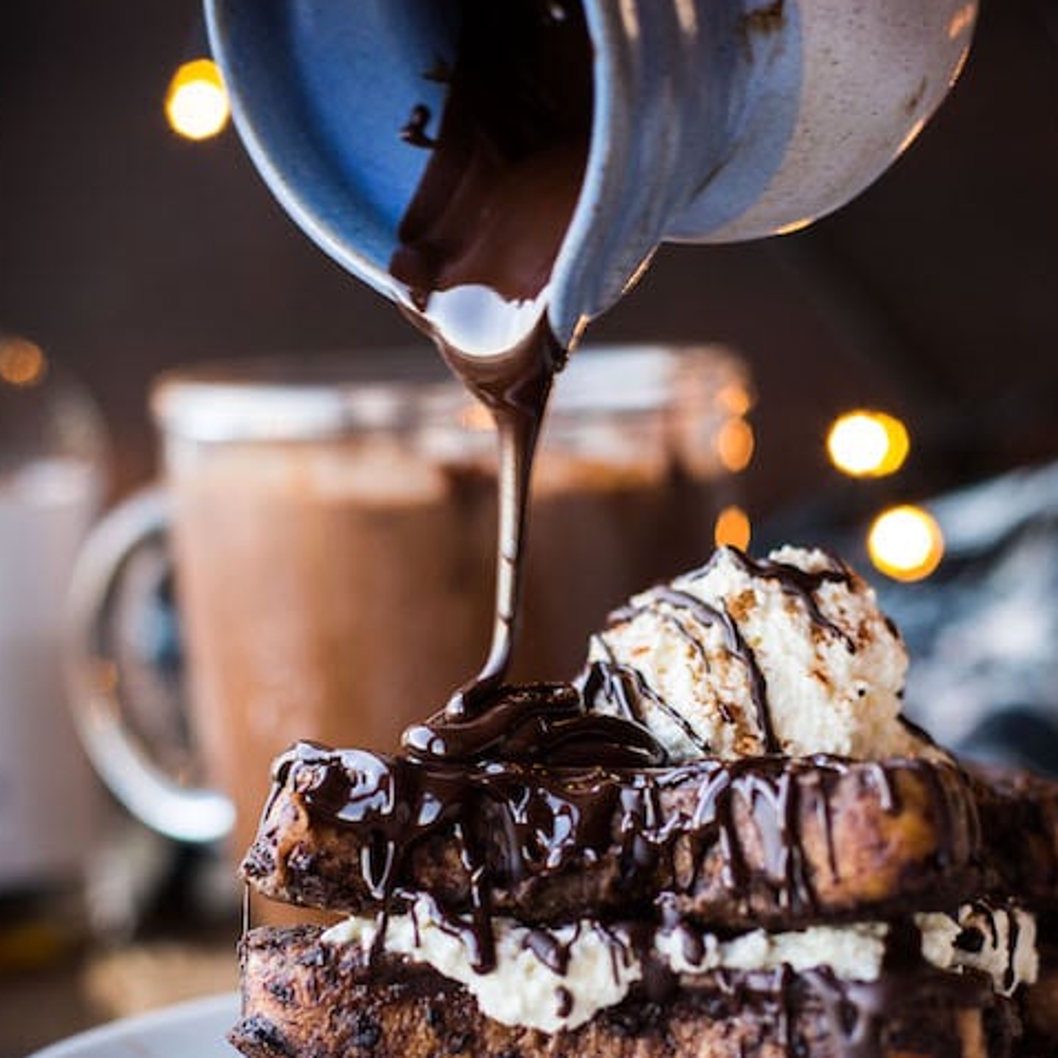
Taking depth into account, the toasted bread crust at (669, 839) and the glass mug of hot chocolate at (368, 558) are 22.5 centimeters apart.
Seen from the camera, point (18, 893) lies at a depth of 76.2 centimeters.
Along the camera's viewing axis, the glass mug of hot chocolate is 64.9 centimeters out.
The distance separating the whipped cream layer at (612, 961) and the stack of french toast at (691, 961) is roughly 1.1 centimeters.
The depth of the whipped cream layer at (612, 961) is 43.8 centimeters.
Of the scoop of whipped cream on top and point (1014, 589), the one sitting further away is point (1014, 589).
